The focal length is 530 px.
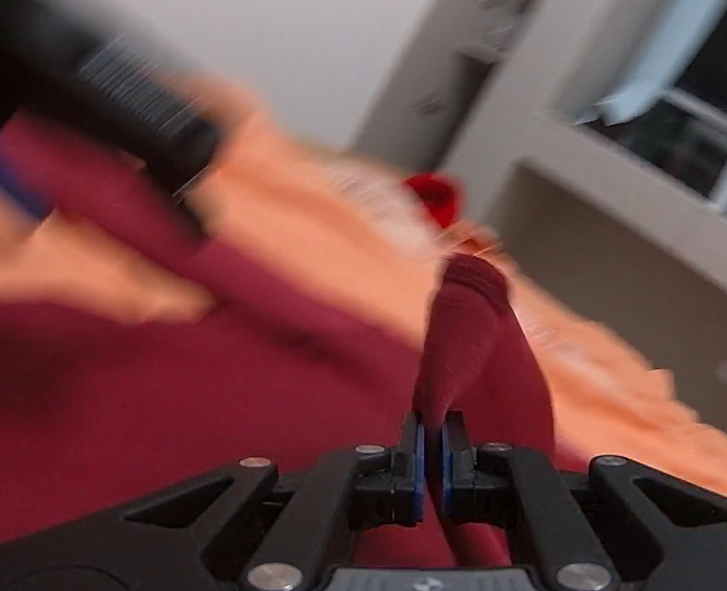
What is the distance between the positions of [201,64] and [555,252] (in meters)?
1.69

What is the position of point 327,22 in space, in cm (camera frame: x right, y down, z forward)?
(-16.0, -101.5, 178.0)

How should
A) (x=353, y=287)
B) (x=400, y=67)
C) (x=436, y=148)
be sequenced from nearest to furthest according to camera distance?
(x=353, y=287)
(x=400, y=67)
(x=436, y=148)

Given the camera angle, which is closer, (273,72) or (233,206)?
(233,206)

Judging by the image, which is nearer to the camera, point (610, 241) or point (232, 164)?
point (232, 164)

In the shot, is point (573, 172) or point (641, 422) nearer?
point (641, 422)

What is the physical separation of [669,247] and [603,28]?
3.256ft

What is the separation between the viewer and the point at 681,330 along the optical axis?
1.92 m

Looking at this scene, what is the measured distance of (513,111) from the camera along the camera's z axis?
1.92 m

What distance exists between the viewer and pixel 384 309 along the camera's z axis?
48.2cm

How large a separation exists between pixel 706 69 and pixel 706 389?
1.55m

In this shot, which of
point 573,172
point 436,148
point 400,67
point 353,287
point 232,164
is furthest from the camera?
point 436,148

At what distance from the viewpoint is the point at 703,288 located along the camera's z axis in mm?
1854

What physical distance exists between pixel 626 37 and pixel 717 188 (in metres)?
0.82

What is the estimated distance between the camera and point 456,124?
8.146 feet

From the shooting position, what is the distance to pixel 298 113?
6.484 feet

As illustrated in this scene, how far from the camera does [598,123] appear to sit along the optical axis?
75.16 inches

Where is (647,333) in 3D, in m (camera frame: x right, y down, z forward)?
(1.200, 0.163, 2.006)

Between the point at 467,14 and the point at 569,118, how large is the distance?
0.67 meters

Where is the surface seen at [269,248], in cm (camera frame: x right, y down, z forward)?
(-8.6, -4.2, 47.3)

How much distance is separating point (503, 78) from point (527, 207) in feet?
1.94

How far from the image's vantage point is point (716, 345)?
181.5 cm

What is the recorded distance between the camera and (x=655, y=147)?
2262mm
